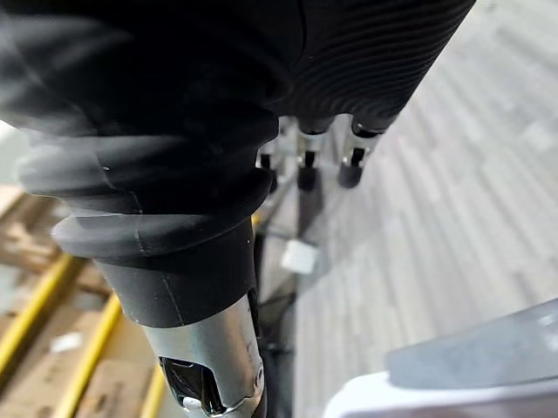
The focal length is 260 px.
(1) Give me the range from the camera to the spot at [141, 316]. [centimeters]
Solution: Roughly 7.2cm.
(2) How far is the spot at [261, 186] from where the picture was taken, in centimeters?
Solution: Roughly 7.1cm.
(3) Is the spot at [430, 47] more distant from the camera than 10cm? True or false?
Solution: False.
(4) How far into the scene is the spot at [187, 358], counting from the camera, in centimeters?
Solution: Roughly 7.8cm.
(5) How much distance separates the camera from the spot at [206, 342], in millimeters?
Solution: Roughly 78mm.
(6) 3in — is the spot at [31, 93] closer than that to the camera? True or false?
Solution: True.
